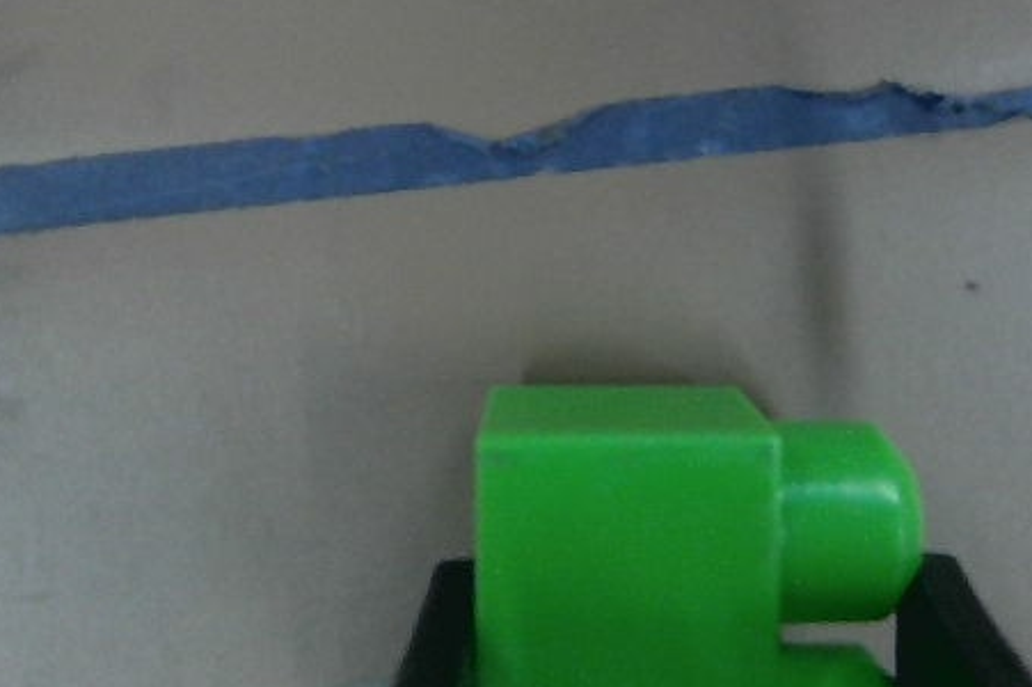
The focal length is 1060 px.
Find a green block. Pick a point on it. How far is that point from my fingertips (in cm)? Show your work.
Where the fingertips would meet: at (693, 620), depth ≈ 16.0 cm
Green block: at (657, 525), depth ≈ 13.7 cm
Ahead = object depth − fingertip depth = 13.7 − 16.0 = -2.3 cm
Right of the fingertips ≈ -0.6 cm
Down from the fingertips ≈ -2.1 cm
Total distance = √(ahead² + right² + down²) = √((-2.3)² + (-0.6)² + (-2.1)²) = 3.2 cm
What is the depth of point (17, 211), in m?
0.175
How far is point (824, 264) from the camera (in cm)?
18.6
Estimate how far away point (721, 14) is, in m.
0.182
